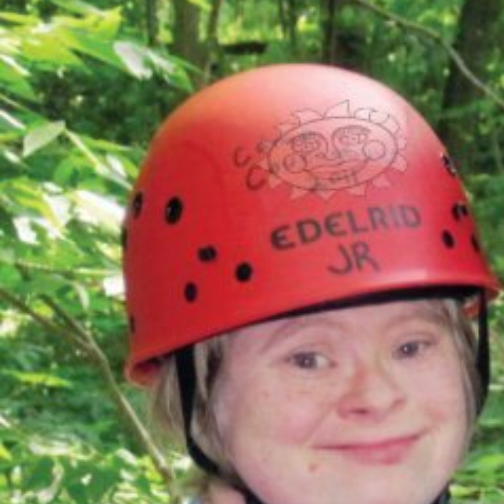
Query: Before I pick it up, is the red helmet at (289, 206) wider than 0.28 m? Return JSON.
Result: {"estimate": false}
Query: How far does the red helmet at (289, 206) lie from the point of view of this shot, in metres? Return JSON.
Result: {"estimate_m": 1.31}
